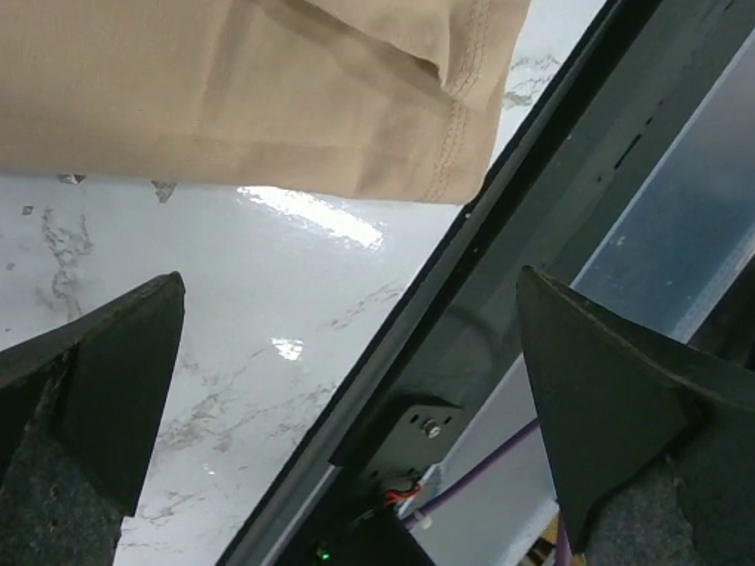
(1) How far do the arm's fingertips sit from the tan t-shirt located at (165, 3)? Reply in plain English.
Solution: My estimate: 8.2 cm.
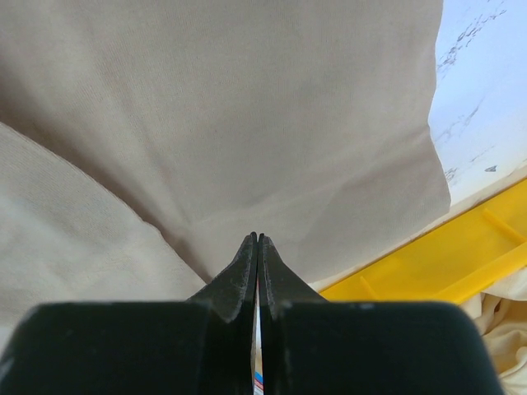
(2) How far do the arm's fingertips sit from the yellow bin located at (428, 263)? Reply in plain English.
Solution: My estimate: 17.5 cm.
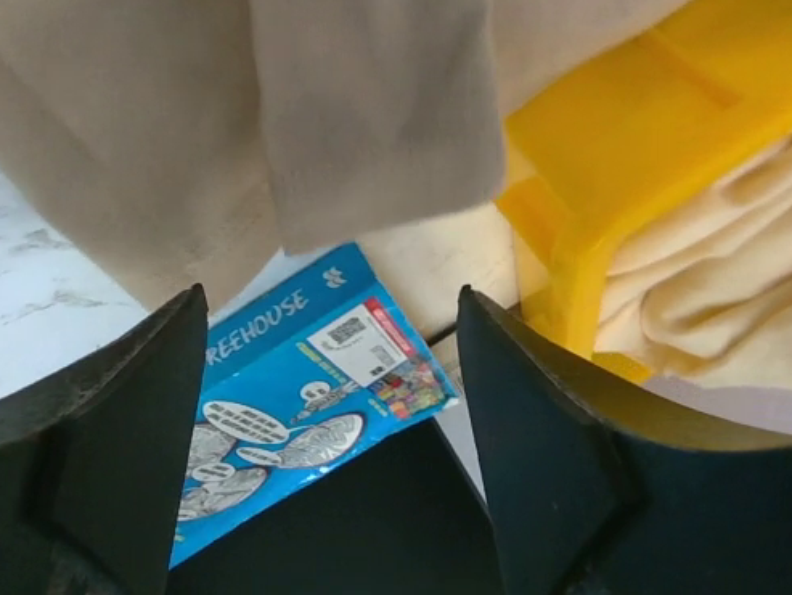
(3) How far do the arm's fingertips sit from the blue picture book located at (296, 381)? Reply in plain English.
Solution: My estimate: 9.8 cm.
